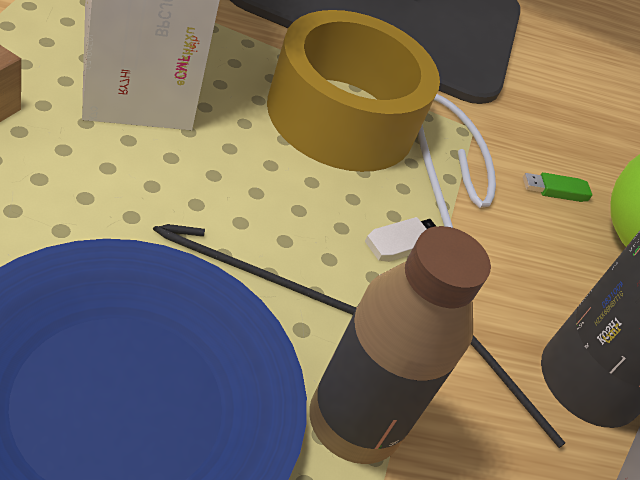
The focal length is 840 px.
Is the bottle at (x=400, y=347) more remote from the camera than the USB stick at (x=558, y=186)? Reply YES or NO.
NO.
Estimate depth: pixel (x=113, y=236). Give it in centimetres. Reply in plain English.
The distance between the lens and pixel (x=113, y=236) is 44.1 centimeters.
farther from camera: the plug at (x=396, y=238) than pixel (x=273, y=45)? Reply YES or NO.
NO.
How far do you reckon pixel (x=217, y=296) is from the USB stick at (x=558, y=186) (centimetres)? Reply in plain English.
distance from pixel (x=217, y=296) to the USB stick at (x=558, y=186) is roughly 26.3 centimeters
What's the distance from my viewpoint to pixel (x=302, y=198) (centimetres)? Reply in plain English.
Looking through the camera, pixel (x=302, y=198) is about 49.7 centimeters away.
